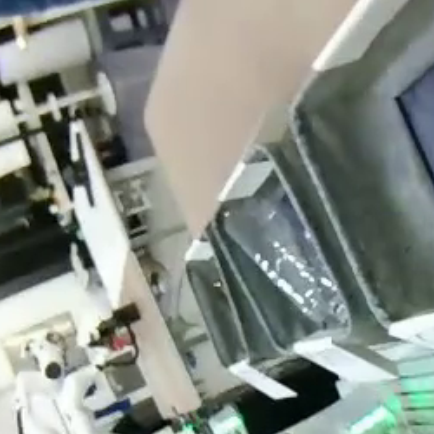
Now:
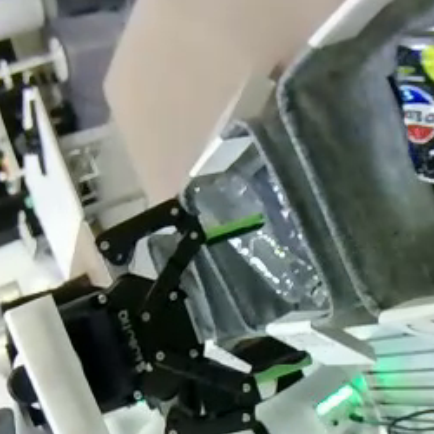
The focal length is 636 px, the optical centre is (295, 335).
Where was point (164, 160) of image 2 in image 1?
[200, 188]
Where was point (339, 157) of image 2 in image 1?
[351, 176]
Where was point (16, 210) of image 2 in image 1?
[68, 243]
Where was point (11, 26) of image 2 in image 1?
[58, 61]
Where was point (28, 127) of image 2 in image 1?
[75, 159]
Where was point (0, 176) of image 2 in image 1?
[52, 208]
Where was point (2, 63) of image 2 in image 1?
[51, 97]
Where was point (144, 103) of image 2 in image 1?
[181, 133]
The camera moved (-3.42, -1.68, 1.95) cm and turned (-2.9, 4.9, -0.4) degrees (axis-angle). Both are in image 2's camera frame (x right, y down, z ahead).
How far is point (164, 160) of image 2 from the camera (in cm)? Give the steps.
Same point in image 1: (200, 188)
Lens distortion: too large to triangulate
Depth by eye ≈ 111.4 cm
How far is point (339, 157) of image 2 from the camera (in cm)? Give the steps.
Same point in image 1: (351, 176)
Lens distortion: too large to triangulate
Depth by eye ≈ 53.7 cm
